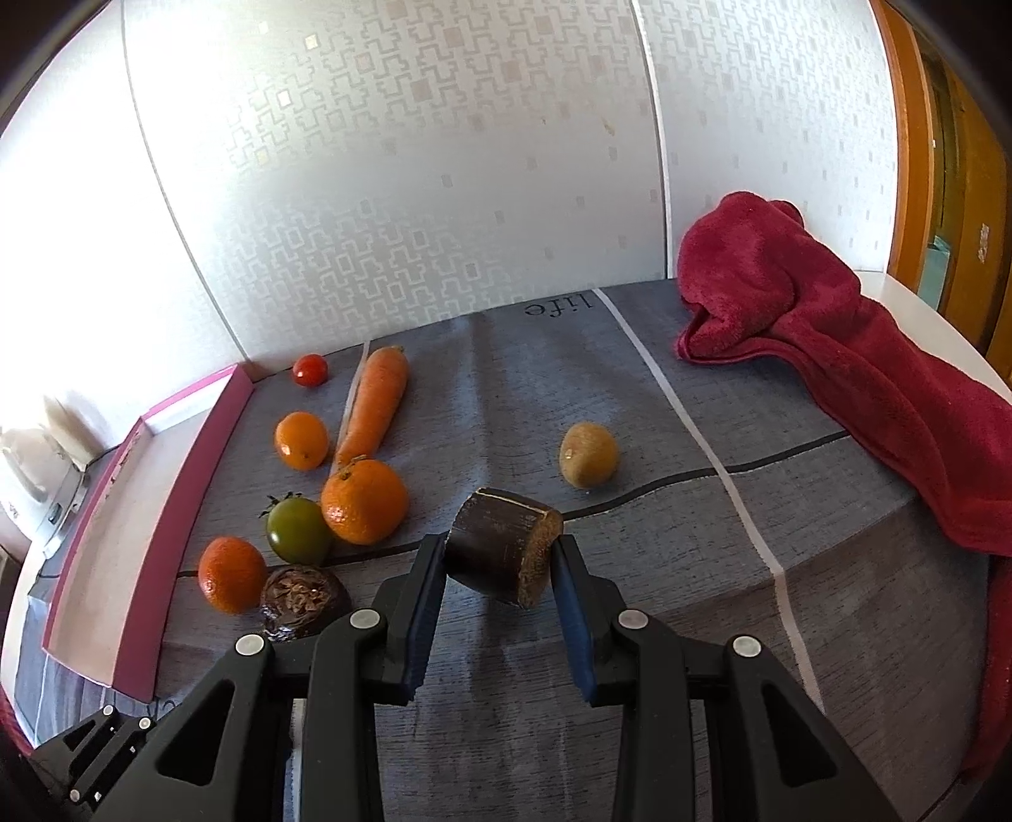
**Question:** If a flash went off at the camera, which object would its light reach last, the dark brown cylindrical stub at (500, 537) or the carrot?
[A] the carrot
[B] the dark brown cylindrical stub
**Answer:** [A]

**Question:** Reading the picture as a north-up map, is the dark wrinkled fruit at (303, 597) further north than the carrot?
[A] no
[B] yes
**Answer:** [A]

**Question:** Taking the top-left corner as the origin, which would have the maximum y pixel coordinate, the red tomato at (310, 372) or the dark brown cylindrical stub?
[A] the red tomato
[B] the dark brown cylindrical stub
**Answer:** [B]

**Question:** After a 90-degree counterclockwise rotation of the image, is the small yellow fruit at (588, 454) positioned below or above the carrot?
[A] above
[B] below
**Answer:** [A]

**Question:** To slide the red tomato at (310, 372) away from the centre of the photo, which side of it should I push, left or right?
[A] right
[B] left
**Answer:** [A]

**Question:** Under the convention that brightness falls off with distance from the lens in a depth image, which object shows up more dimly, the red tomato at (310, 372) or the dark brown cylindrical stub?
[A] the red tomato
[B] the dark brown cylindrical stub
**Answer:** [A]

